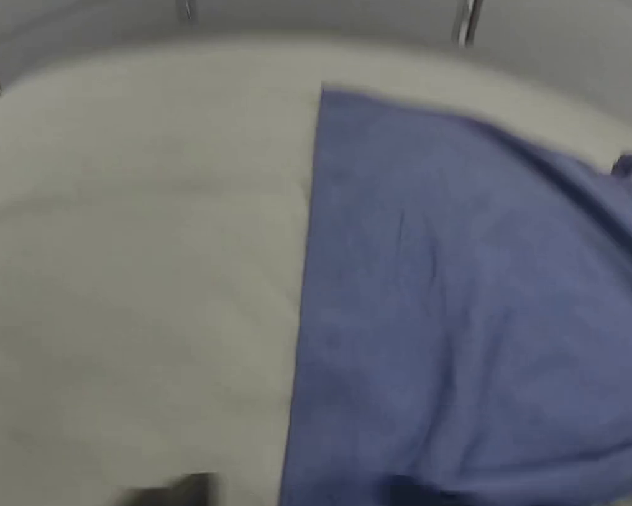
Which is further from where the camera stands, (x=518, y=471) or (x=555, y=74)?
(x=555, y=74)

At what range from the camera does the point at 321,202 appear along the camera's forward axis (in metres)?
0.264

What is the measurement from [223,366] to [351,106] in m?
0.320

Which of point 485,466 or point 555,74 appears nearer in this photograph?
point 485,466

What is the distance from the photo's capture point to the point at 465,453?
0.502ft

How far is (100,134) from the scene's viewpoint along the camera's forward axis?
0.338 metres

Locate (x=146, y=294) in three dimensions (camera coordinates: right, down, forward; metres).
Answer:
(-0.106, 0.023, 0.203)

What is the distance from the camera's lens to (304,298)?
0.684ft

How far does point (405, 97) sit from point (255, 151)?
23.0cm

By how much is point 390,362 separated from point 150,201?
0.701 ft

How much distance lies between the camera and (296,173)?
28.8 centimetres

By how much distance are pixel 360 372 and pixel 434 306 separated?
0.218ft

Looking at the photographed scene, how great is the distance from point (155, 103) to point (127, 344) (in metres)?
0.326

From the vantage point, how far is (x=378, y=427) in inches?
6.37

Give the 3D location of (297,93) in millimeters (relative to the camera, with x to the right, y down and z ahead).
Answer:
(-20, -192, 401)

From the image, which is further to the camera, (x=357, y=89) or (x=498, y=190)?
(x=357, y=89)

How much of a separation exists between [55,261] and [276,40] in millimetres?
584

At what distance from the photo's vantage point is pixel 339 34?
0.686m

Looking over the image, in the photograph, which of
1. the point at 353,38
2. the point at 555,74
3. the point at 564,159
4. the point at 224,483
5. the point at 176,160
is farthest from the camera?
the point at 555,74

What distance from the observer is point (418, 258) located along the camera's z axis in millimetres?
236

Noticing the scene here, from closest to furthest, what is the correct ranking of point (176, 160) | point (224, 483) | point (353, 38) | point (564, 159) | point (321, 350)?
point (224, 483)
point (321, 350)
point (176, 160)
point (564, 159)
point (353, 38)

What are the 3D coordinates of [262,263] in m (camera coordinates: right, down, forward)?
(-0.034, 0.006, 0.224)

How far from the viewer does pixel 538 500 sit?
0.133 meters
